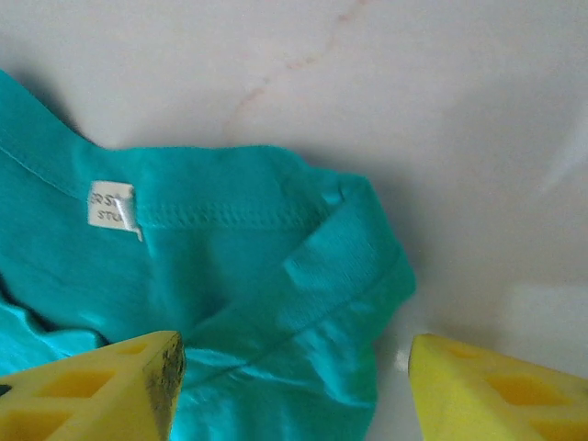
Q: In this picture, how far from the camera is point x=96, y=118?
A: 143 millimetres
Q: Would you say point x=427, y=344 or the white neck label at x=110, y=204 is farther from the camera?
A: The white neck label at x=110, y=204
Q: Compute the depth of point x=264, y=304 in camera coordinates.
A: 95 millimetres
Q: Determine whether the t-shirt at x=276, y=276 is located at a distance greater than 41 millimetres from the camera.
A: Yes
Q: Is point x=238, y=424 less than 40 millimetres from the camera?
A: No
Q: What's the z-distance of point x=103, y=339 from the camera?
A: 128 millimetres
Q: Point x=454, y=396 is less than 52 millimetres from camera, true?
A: No
